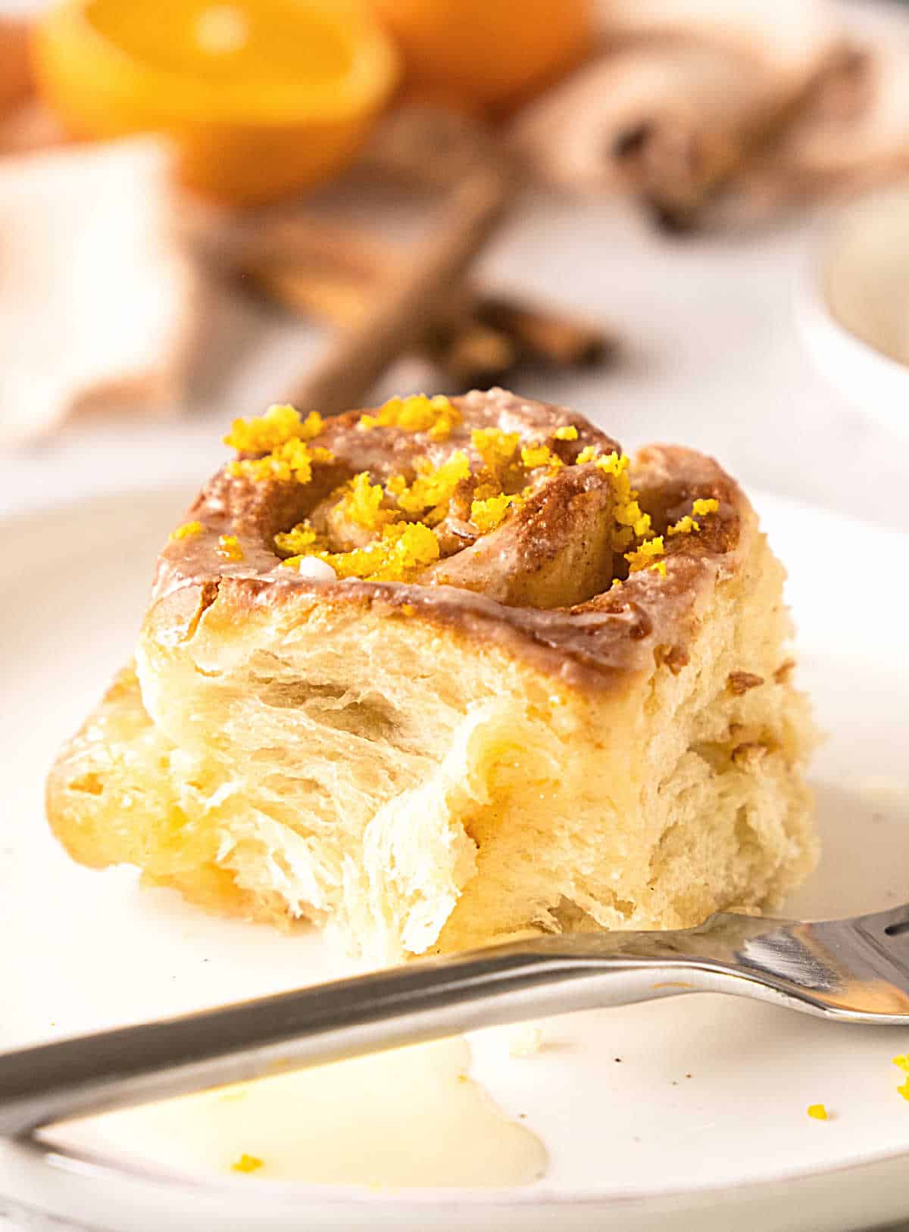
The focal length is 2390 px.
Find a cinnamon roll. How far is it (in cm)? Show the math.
Location: (454, 685)
Opposite edges: (92, 716), (787, 673)
Apparent size = √((787 - 92)² + (716 - 673)²) = 696 px
Physical size ≈ 7.3 cm
Depth = focal length · physical size / apparent size = 2390 · 7.3 / 696 = 25.1 cm
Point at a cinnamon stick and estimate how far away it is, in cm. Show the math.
Location: (362, 274)
Opposite edges: (240, 247), (606, 359)
Apparent size = √((606 - 240)² + (359 - 247)²) = 383 px
Physical size ≈ 7.0 cm
Depth = focal length · physical size / apparent size = 2390 · 7.0 / 383 = 43.7 cm
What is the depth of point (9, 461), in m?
0.394
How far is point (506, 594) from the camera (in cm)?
24.4
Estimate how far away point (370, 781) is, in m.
0.249
